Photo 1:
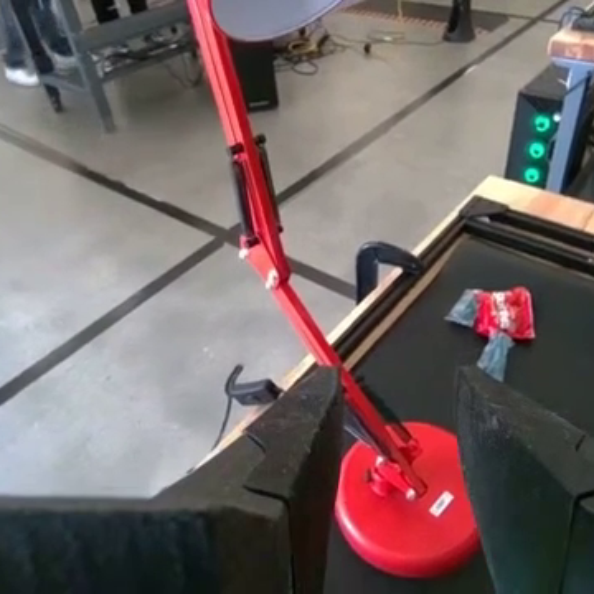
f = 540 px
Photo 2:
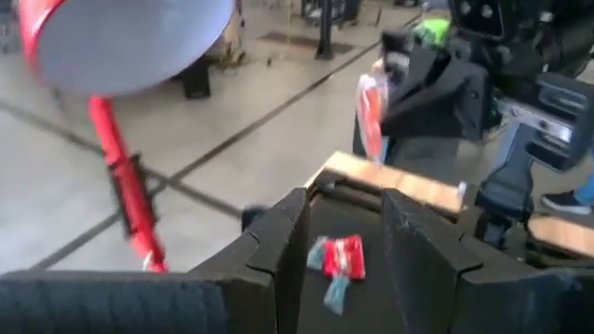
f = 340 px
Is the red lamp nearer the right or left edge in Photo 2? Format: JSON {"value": "left"}
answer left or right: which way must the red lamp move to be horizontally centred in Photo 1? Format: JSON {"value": "left"}
